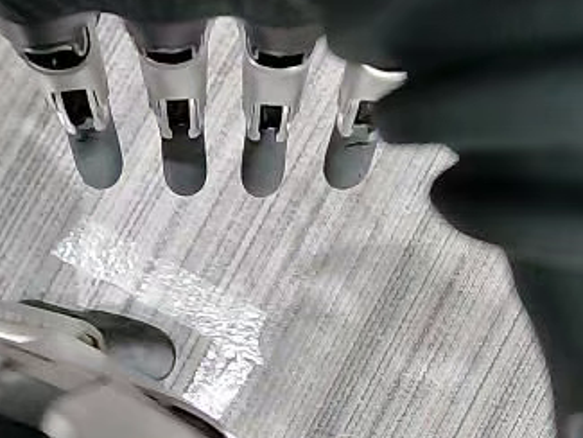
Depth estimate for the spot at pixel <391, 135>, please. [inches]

2.6 inches

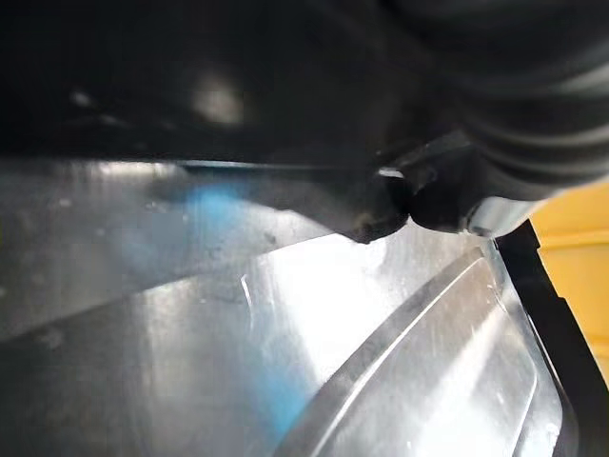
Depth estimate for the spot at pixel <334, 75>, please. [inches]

2.5 inches

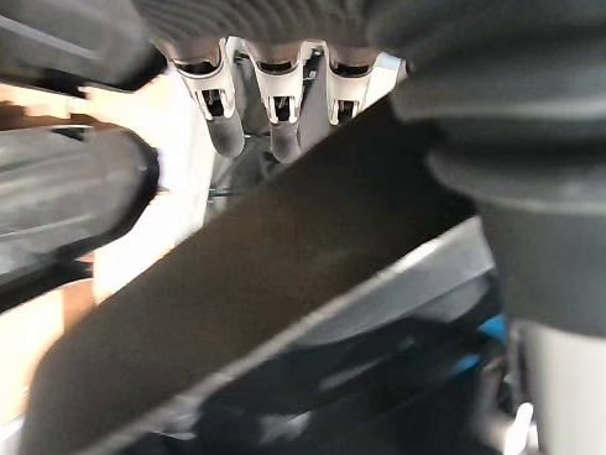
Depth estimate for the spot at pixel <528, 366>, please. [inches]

2.7 inches

